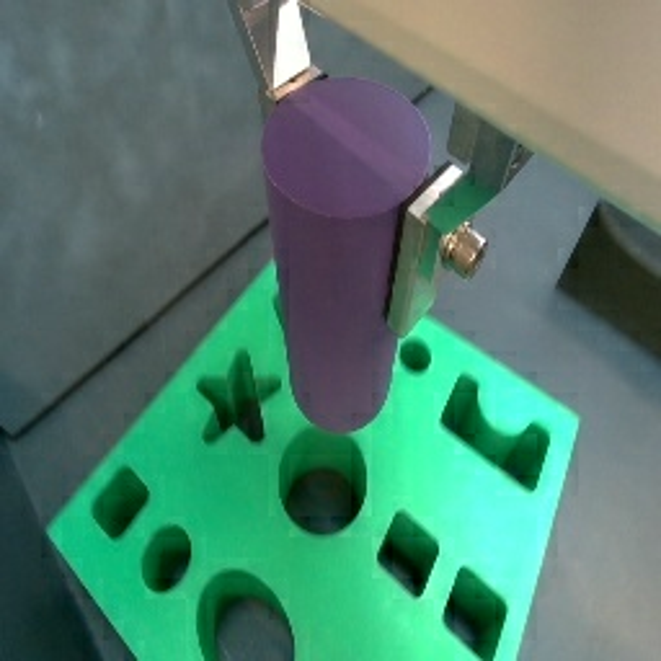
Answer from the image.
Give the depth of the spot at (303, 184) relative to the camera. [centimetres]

Somewhere near 11.1 cm.

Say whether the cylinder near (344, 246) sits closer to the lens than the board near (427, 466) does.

yes

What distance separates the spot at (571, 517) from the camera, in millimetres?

279 mm from the camera.

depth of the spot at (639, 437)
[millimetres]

Maybe 307 mm.

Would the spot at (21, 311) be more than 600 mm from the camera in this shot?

no

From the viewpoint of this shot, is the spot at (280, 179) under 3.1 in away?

no

